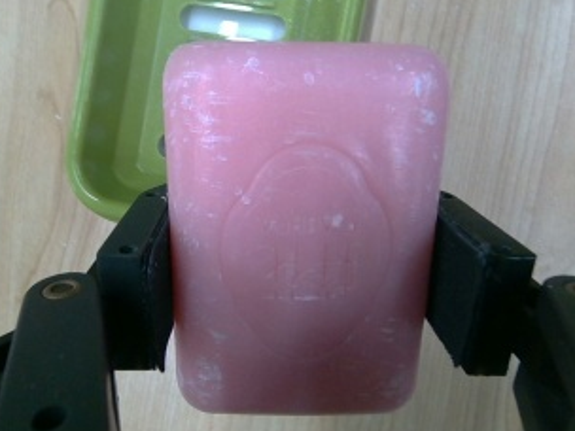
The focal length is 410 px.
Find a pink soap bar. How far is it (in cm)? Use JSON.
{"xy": [305, 121], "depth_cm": 7.3}
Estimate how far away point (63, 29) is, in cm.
18.0
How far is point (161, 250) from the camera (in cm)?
8.0
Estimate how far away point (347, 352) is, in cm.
8.4
